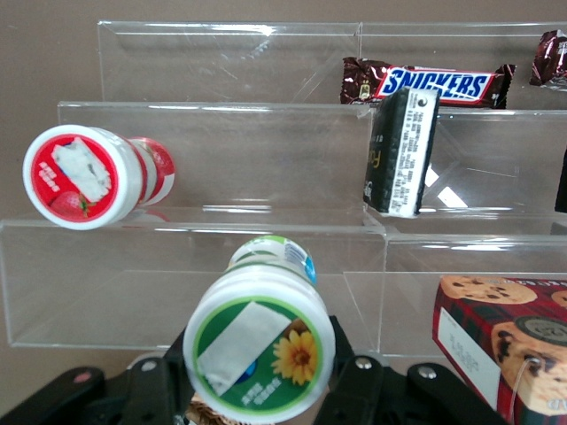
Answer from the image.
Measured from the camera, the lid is 11.8cm away.
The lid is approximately 5.3cm in width.
